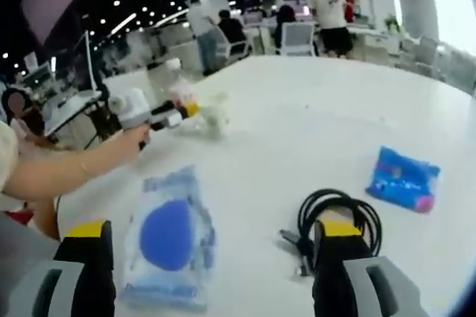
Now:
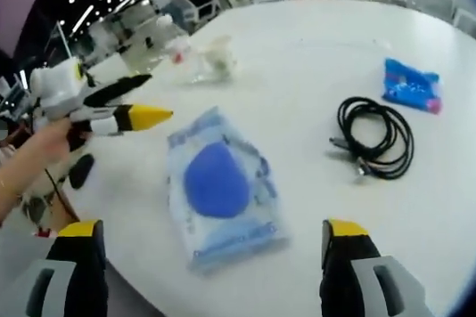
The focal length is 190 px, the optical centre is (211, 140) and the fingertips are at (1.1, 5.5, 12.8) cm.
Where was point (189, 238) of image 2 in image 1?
[128, 272]
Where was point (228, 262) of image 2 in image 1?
[149, 305]
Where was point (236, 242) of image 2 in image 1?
[160, 291]
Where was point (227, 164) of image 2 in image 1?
[182, 223]
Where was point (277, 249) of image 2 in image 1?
[191, 311]
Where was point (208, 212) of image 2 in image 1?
[150, 258]
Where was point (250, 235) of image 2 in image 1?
[174, 291]
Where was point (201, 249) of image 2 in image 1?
[133, 285]
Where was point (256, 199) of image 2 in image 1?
[191, 264]
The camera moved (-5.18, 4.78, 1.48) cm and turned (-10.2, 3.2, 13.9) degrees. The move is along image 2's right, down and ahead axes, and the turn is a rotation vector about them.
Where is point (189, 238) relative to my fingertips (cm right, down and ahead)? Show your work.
Same point in image 1: (128, 272)
Lens distortion: too large to triangulate
Depth ≈ 18.7 cm
Right of the camera ≈ -2.4 cm
Down from the camera ≈ 10.7 cm
Offset = (right, down, depth) - fingertips = (-2.4, 10.7, 18.7) - (1.1, 5.5, 12.8) = (-3.5, 5.2, 5.9) cm
If I closed now, would that point be between the fingertips? no
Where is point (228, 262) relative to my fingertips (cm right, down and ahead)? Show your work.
Same point in image 1: (149, 305)
Lens distortion: too large to triangulate
Depth ≈ 16.5 cm
Right of the camera ≈ 1.8 cm
Down from the camera ≈ 12.6 cm
Offset = (right, down, depth) - fingertips = (1.8, 12.6, 16.5) - (1.1, 5.5, 12.8) = (0.7, 7.1, 3.7) cm
If I closed now, would that point be between the fingertips? no
